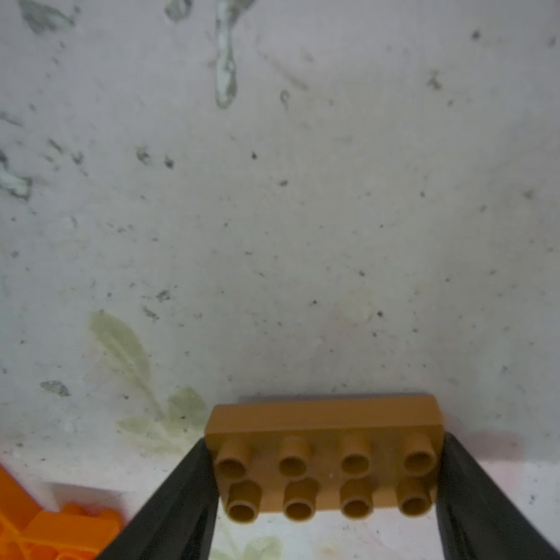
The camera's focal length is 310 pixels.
Prompt: Estimate the physical length of the studs-up orange brick at (349, 456) from the picture. Answer in a sentence.
Response: The maximum extent of the studs-up orange brick at (349, 456) is roughly 5.9 centimetres.

Prompt: How far into the scene is the studs-up orange brick at (349, 456), counting from the camera? Answer in a sentence.
Response: The image puts the studs-up orange brick at (349, 456) at a depth of 8.1 centimetres.

Prompt: What's the grasp width for the studs-up orange brick at (349, 456)? Answer in a sentence.
Response: Measured across, the studs-up orange brick at (349, 456) comes to 3.1 centimetres.

